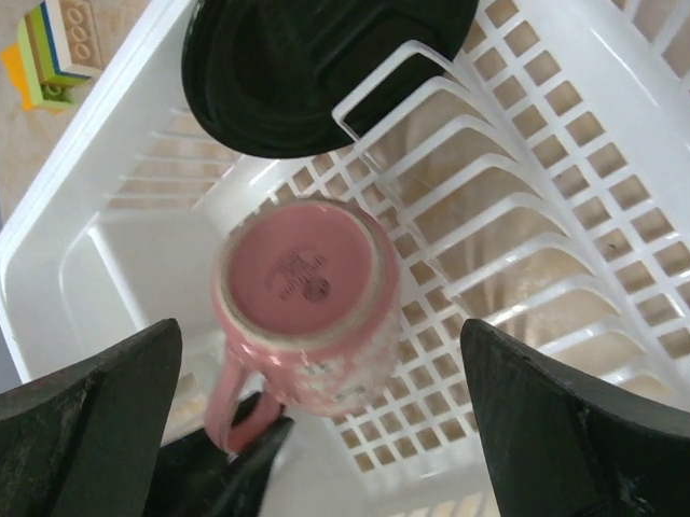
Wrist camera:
Would lifting the dish rack at x=569, y=178 straight up in the picture leave it on the right side of the image?
yes
If the camera turned toward the dish rack at x=569, y=178 and badly overshot, from which edge of the view would the dish rack at x=569, y=178 leave, left or right?
left
